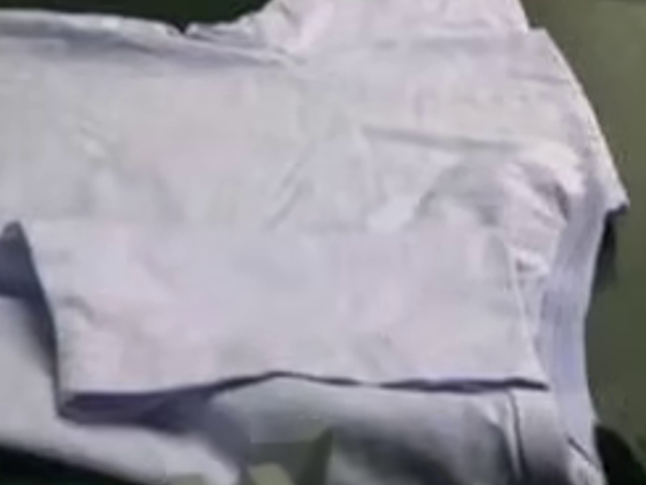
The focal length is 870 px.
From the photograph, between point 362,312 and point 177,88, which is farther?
point 177,88

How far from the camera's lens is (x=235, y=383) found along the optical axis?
0.280 meters

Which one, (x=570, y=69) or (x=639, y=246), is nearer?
(x=639, y=246)

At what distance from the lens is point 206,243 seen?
0.330 metres

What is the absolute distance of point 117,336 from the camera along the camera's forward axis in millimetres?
289

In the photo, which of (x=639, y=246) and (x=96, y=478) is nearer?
(x=96, y=478)

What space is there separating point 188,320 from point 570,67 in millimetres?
276

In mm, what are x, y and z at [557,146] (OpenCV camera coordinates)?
(107, -44, 384)

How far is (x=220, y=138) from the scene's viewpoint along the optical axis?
0.413 m

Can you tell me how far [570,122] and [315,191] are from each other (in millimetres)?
129

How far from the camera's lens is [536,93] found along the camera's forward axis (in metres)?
0.429

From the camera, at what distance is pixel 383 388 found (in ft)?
0.864

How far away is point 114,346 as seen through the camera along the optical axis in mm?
285

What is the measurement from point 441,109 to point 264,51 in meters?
0.112

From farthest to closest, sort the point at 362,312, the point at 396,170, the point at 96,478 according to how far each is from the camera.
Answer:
the point at 396,170 → the point at 362,312 → the point at 96,478

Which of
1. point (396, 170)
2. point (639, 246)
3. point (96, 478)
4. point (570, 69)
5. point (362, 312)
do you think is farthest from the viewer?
point (570, 69)

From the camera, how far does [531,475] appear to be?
0.819 feet

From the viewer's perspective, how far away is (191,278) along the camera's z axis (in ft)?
1.028

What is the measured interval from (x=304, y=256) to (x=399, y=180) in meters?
0.074

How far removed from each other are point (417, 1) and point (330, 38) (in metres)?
0.073

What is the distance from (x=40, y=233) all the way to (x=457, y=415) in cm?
16.6

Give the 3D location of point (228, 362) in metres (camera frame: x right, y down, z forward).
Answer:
(-0.029, 0.038, 0.279)

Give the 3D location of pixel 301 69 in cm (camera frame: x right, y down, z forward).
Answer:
(-1.0, -9.2, 46.6)
